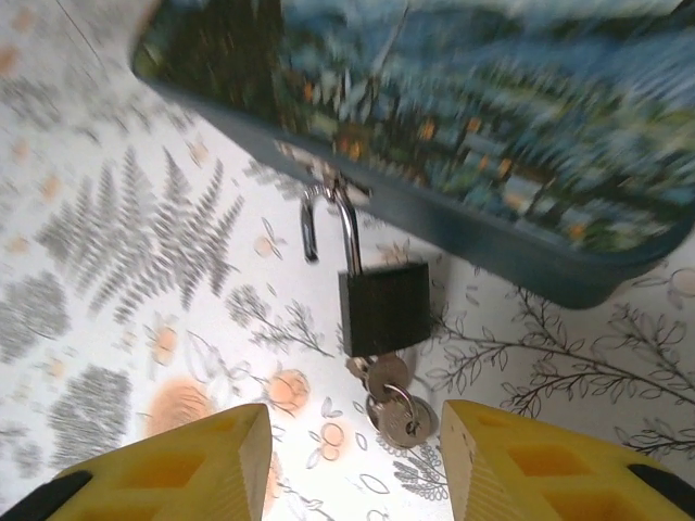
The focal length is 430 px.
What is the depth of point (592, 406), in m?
0.132
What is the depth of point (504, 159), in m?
0.086
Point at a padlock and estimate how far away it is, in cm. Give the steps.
Pixel: (384, 301)
Endpoints: (335, 187), (403, 348)
Apparent size = √((403 - 335)² + (348 - 187)²) = 175 px
Real size ≈ 5.9 cm
Depth = focal length · real size / apparent size = 430 · 5.9 / 175 = 14.5 cm
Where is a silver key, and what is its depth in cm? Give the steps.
Pixel: (389, 369)
Endpoints: (369, 392), (403, 361)
Apparent size = √((403 - 369)² + (392 - 361)²) = 46 px
Real size ≈ 1.6 cm
Depth = focal length · real size / apparent size = 430 · 1.6 / 46 = 15.0 cm
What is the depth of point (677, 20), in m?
0.079
